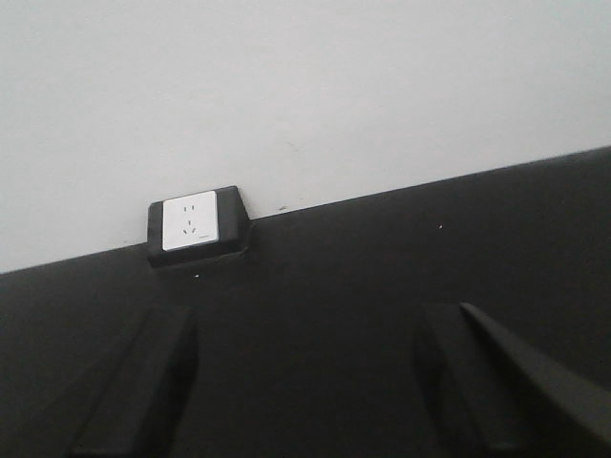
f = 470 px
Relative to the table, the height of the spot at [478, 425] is 11.2 in.
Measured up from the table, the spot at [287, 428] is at 0.0 in.
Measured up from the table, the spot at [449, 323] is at 11.0 in.
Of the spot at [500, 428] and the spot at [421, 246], the spot at [421, 246] is lower.
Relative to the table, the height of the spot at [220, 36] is 11.2 in.
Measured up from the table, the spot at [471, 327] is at 11.0 in.
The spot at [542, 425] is 11.3 in above the table.
